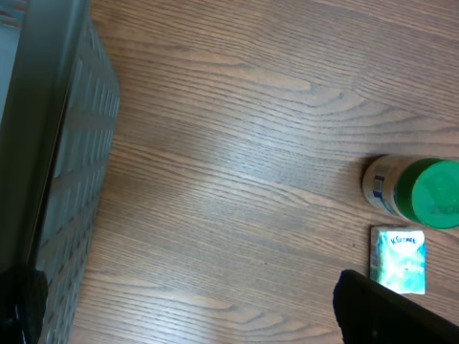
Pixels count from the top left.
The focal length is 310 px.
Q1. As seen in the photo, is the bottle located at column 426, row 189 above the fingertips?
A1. Yes.

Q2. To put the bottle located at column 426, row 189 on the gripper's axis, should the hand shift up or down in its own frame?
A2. Down.

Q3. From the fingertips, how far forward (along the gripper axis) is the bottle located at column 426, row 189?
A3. 17.9 centimeters.

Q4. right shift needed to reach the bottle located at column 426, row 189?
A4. Yes.

